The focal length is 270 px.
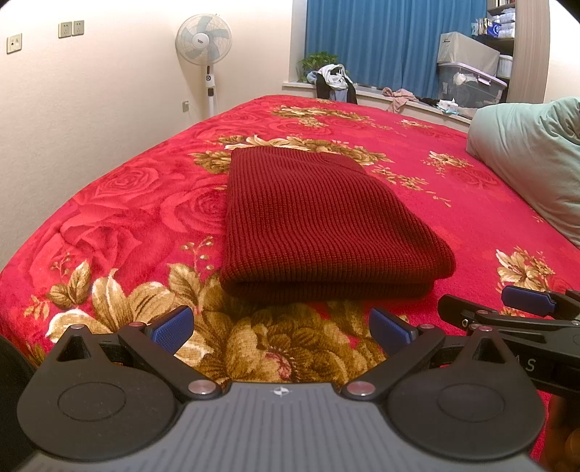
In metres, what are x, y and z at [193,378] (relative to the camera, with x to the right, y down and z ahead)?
(-0.024, 0.036, 0.062)

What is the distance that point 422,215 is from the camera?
46.0 centimetres

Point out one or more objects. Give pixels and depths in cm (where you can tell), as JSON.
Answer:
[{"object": "red floral bedspread", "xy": [138, 203], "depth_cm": 43.2}, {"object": "standing fan", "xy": [205, 58], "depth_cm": 166.9}, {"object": "dark red knit garment", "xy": [312, 222], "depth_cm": 29.0}, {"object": "pale green pillow", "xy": [533, 156]}]

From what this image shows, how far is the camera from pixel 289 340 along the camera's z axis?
257 mm

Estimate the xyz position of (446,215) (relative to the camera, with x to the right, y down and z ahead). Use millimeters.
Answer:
(329, -57, 471)

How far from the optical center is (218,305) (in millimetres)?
285

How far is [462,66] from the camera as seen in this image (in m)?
1.467

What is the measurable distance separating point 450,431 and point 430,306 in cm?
29.0

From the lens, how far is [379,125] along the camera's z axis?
1070 millimetres

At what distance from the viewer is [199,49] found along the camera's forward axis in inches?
62.28

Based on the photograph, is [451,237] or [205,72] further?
[205,72]

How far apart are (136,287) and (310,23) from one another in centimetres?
288.8

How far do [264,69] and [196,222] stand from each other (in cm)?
201.3

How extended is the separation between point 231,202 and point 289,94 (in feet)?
6.686

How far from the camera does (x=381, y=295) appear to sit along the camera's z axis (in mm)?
290

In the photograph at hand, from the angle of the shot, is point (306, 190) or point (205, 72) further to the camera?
point (205, 72)

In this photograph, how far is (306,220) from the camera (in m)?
0.292

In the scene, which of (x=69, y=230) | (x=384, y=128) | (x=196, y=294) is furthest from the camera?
(x=384, y=128)
